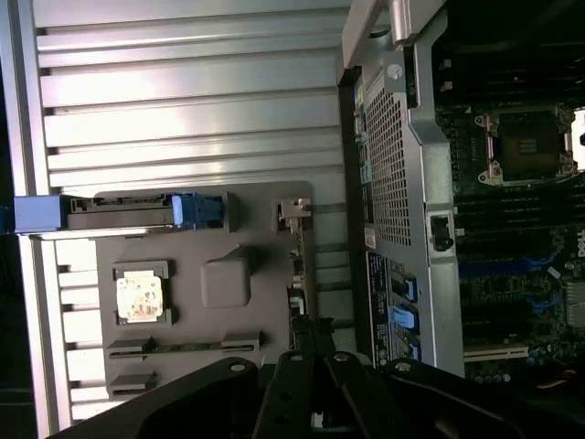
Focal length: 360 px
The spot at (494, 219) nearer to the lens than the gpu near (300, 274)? No.
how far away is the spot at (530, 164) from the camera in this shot 34.7 cm.
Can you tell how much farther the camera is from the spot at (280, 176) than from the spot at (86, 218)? 15.7 cm.
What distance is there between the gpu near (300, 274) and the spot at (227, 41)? 24.5 cm.
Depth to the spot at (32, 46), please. 35.9 cm.
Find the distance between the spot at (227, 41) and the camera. 35.9 cm.
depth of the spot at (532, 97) 34.6 cm.
